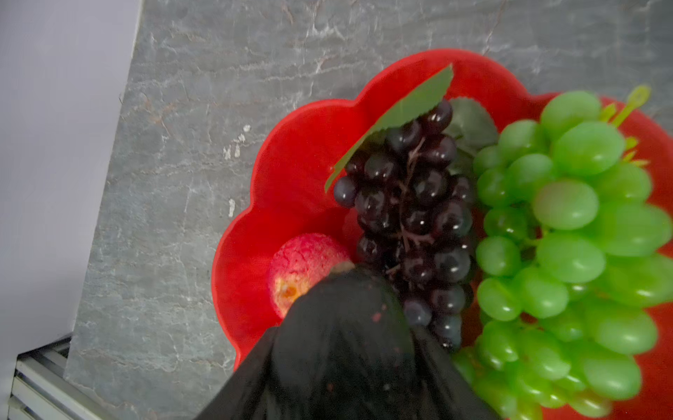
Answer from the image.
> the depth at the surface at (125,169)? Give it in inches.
9.7 in
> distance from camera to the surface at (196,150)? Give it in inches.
8.8 in
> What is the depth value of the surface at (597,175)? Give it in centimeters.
8.3 cm
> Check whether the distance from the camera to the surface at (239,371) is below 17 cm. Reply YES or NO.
YES
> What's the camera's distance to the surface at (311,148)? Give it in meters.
0.154 m
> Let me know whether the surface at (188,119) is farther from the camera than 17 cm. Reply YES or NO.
YES
